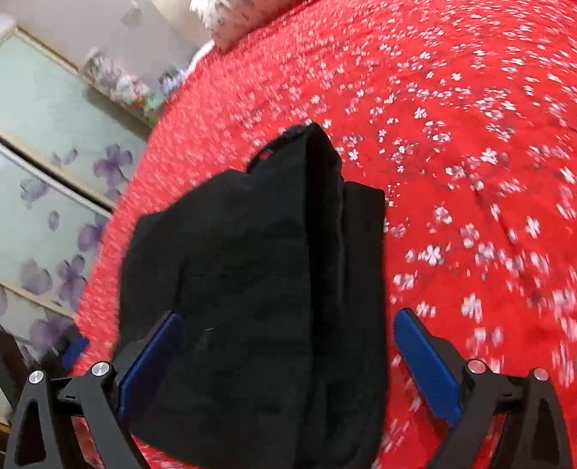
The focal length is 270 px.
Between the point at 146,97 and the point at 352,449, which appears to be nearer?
the point at 352,449

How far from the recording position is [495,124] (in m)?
0.118

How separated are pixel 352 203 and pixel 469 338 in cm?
9.6

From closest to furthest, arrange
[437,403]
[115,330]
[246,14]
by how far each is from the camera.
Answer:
[437,403]
[115,330]
[246,14]

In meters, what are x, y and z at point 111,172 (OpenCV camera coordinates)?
(-1.243, -0.443, 1.528)

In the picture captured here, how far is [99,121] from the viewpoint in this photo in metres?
1.456

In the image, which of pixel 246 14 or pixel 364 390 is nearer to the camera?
pixel 364 390

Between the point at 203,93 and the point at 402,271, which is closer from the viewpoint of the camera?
the point at 402,271

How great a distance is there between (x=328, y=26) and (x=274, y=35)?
9.17 inches

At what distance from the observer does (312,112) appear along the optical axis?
245mm

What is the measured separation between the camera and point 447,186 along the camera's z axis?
12.9 centimetres

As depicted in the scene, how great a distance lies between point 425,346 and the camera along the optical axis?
0.080m

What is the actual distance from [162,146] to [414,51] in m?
0.654

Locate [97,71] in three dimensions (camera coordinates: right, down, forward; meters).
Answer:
(-1.341, -1.156, 1.225)

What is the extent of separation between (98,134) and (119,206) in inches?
53.34

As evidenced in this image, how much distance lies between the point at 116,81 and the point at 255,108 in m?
1.763

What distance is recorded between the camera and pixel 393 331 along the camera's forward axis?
11.5 centimetres

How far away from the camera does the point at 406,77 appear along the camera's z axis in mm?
185

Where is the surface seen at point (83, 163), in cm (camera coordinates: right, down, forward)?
(-138.4, -48.1, 134.6)

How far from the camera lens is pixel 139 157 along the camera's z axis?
5.676 ft

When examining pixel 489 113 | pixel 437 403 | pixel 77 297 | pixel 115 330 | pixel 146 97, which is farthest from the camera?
pixel 146 97

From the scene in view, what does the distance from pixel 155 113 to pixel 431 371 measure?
1.921 meters

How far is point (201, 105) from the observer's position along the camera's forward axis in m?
0.587
